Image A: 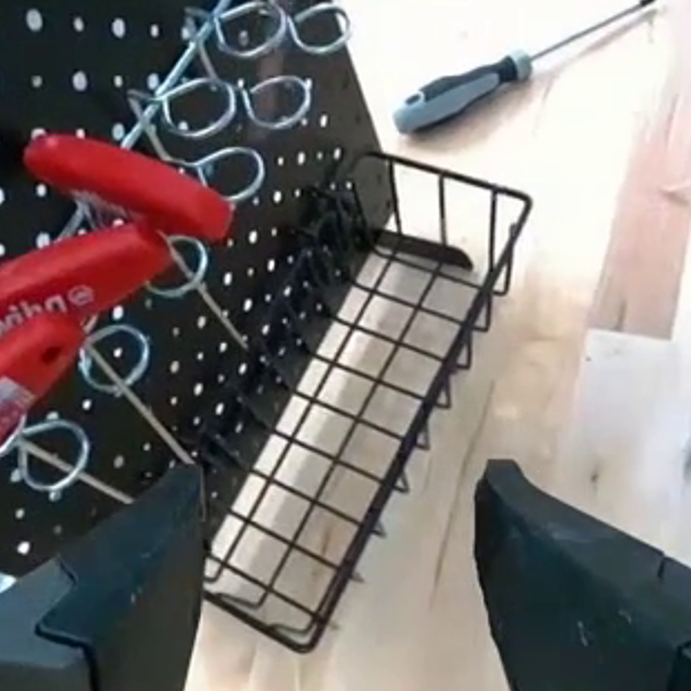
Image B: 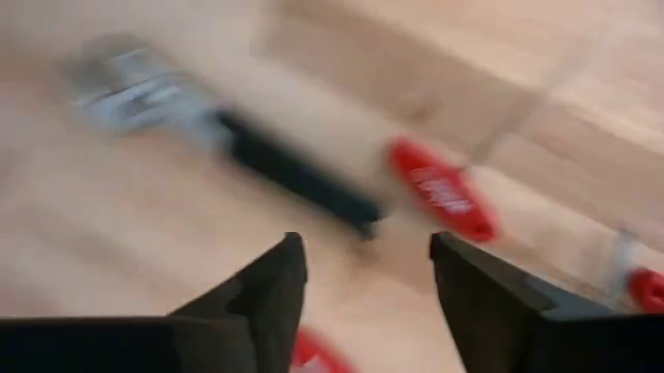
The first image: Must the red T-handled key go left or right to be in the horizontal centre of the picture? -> right
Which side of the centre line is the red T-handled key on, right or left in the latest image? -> right
